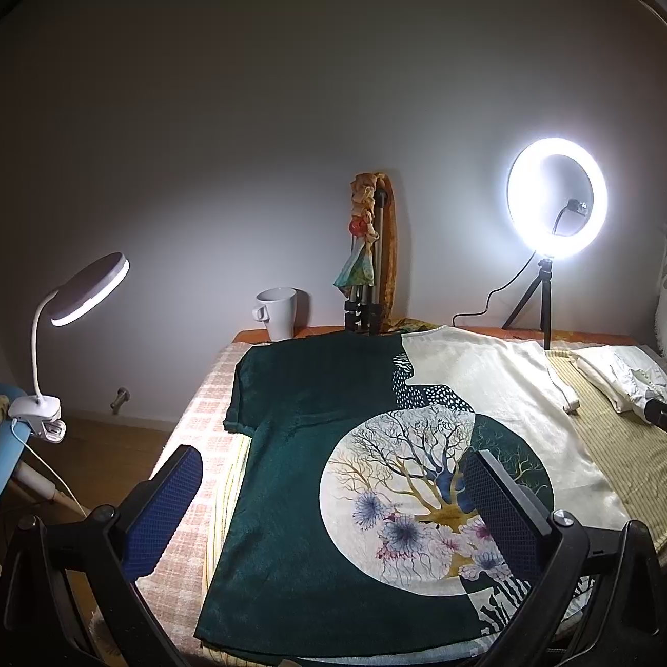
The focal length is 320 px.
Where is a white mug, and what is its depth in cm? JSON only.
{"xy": [276, 311], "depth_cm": 62.9}
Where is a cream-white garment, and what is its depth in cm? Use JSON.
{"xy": [501, 378], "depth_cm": 50.3}
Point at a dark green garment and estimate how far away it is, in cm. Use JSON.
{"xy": [285, 593], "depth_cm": 22.6}
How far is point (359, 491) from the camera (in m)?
0.328
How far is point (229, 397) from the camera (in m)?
0.506
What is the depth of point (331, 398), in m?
0.476
